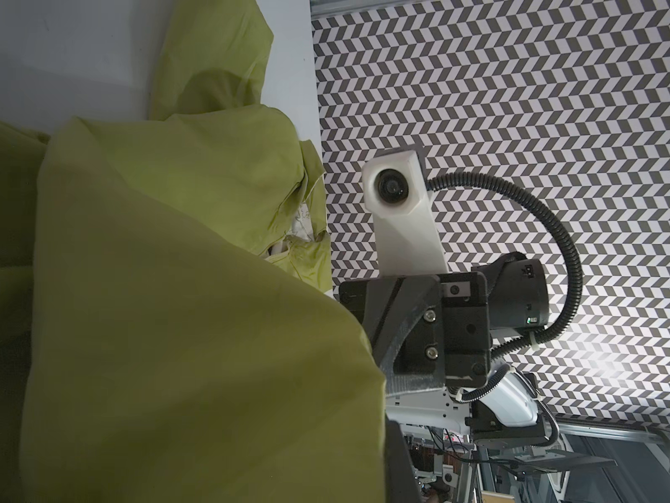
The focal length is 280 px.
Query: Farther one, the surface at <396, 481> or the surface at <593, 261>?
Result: the surface at <593, 261>
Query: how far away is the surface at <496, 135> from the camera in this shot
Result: 585 millimetres
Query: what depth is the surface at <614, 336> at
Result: 571 millimetres
